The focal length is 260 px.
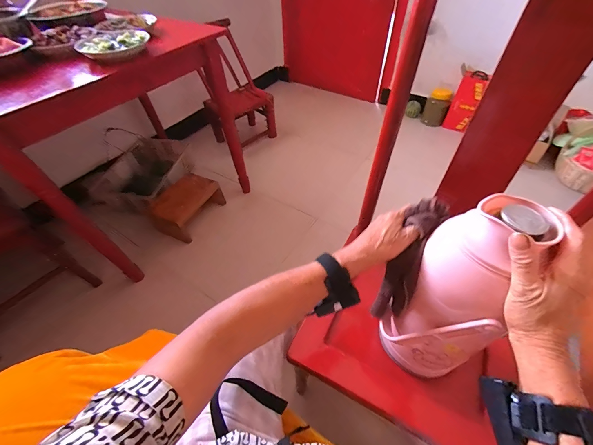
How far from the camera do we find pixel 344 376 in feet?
2.26

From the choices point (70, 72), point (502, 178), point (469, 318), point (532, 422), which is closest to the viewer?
point (532, 422)

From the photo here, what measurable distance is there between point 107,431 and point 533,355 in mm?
366

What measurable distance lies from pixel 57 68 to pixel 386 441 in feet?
4.23

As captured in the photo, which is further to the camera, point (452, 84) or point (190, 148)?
point (452, 84)

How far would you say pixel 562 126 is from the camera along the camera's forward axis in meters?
1.55

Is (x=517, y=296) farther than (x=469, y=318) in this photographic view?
No

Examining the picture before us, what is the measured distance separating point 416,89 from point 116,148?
2.04 metres

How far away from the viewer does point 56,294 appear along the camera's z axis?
1.04 metres

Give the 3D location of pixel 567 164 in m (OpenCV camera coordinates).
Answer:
(1.517, -0.326, 1.478)

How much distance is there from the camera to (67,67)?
2.130 ft

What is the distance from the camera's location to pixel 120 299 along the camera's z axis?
3.784ft

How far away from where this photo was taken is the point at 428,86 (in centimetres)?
195.8

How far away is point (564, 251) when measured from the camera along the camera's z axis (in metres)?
0.27

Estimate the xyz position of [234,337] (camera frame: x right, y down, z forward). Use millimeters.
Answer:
(-68, 124, 286)

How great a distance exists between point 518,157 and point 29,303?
1552mm

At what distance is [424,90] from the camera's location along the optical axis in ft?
6.53

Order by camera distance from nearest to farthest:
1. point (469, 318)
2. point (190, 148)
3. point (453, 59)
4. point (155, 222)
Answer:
1. point (469, 318)
2. point (155, 222)
3. point (190, 148)
4. point (453, 59)

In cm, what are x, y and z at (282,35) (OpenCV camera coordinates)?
(-12.4, -168.6, 238.5)

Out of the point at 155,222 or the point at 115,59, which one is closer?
the point at 115,59

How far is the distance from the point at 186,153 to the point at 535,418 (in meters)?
1.59

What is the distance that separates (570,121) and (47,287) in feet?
9.01

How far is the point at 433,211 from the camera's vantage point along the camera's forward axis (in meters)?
0.39
